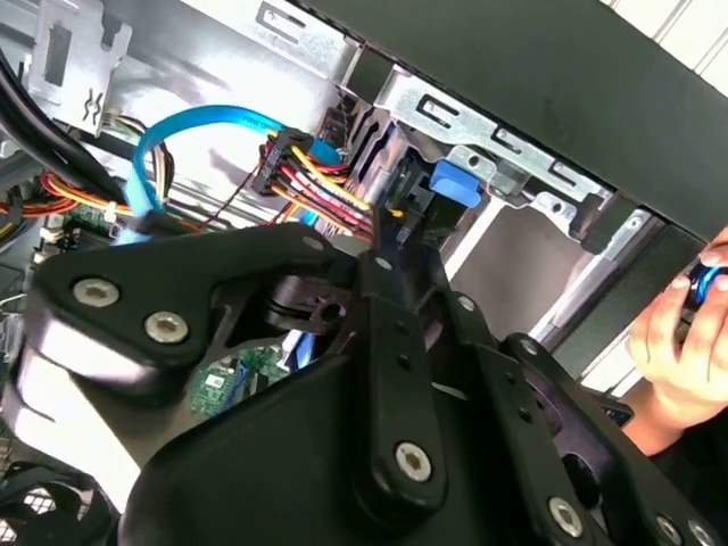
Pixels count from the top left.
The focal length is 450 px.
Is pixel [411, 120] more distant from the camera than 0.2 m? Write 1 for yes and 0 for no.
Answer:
0
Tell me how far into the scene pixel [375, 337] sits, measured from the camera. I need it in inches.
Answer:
That's 3.4 in.
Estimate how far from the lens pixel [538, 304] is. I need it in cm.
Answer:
20.4 cm or so.
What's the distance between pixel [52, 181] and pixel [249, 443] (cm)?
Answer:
My estimate is 19.9 cm.
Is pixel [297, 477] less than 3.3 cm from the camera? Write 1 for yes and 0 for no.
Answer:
0
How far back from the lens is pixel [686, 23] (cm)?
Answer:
The depth is 27.9 cm.
